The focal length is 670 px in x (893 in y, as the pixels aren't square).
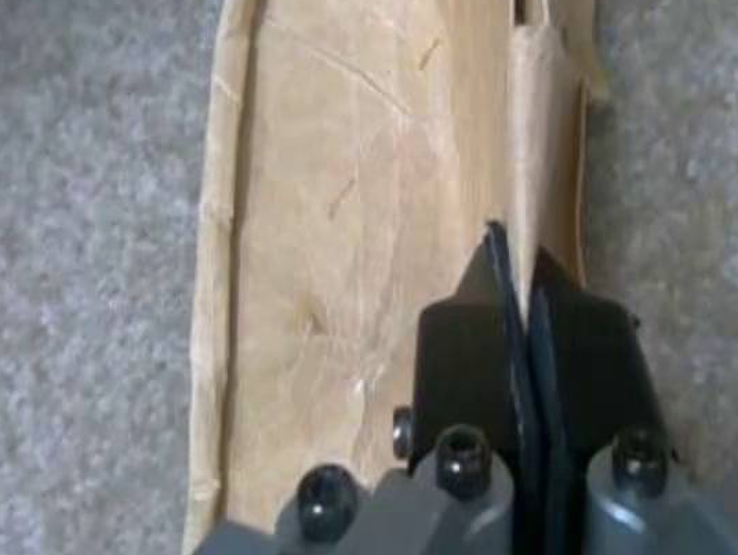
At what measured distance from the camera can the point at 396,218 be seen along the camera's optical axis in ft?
0.583

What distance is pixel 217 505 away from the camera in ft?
0.565

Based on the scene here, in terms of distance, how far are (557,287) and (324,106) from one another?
9.8cm

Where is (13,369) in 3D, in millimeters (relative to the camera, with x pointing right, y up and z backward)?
(-96, -19, -198)

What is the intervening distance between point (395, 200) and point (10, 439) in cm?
11.3

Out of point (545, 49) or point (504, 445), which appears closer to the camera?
point (504, 445)

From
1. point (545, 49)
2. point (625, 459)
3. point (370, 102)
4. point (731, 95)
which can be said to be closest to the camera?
point (625, 459)

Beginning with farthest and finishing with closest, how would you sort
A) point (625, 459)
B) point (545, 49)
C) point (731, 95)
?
point (731, 95), point (545, 49), point (625, 459)

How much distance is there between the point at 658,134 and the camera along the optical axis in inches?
6.34

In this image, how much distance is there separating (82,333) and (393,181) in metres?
0.091

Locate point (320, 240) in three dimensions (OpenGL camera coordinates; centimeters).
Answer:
(-1.2, 0.7, -18.6)

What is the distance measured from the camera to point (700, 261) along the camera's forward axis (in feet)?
0.491

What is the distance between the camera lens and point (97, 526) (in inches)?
6.99

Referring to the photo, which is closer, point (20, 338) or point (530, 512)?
point (530, 512)

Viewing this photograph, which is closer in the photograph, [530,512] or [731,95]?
[530,512]

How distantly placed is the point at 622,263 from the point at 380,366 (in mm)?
62

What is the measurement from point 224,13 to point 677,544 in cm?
17.7

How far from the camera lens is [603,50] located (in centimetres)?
17.2

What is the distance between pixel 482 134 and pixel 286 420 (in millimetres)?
73

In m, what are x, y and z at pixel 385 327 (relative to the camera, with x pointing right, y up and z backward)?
(0.005, -0.010, -0.171)

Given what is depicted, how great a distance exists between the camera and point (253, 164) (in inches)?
7.78

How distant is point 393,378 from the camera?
16.6 centimetres

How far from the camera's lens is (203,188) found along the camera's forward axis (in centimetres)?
19.7
